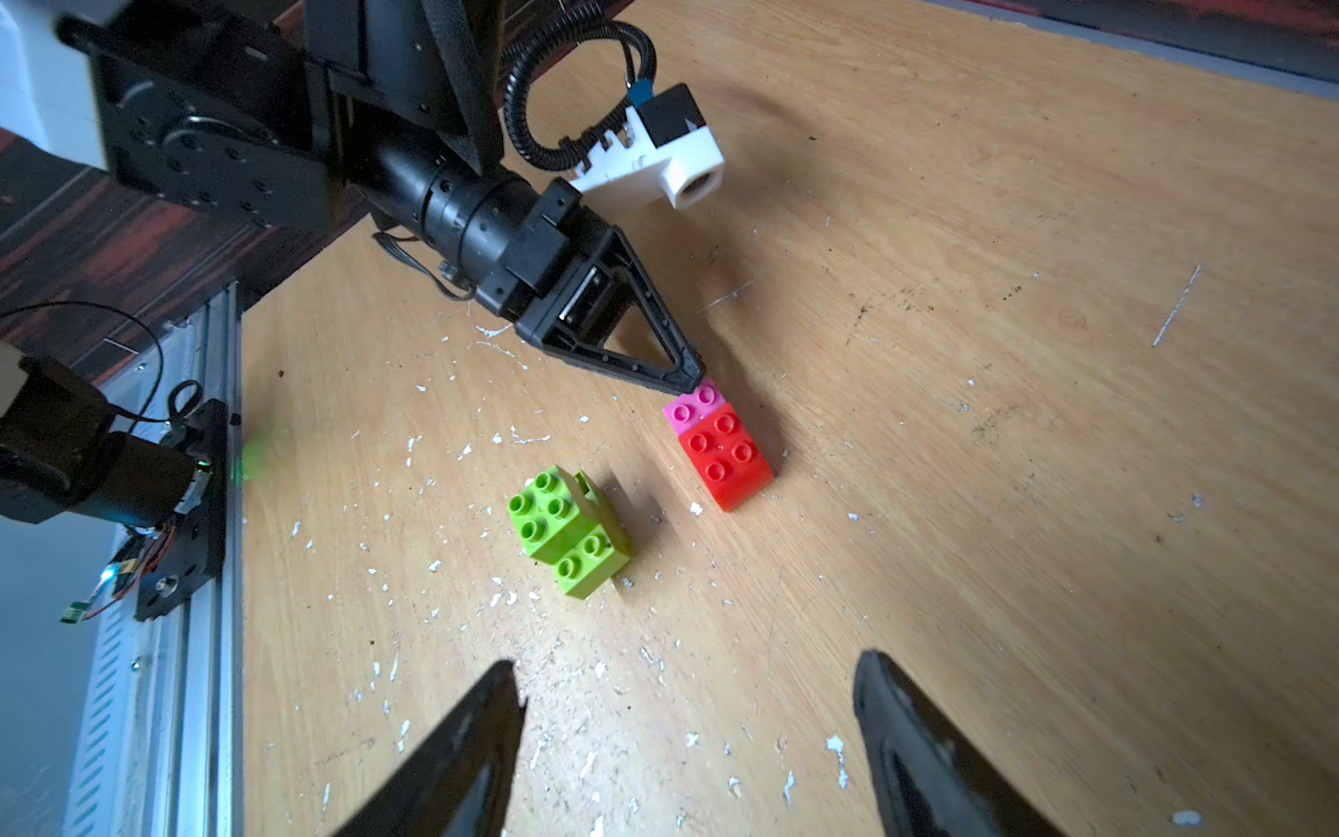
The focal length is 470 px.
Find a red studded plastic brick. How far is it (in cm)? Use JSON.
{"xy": [732, 466], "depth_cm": 23.8}
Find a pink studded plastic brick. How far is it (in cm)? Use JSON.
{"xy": [694, 405], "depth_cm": 25.3}
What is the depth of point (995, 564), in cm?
20.3
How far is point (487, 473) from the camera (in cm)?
32.3
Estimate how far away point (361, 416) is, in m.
0.398
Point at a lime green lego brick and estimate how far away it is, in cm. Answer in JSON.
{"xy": [593, 562], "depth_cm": 22.5}
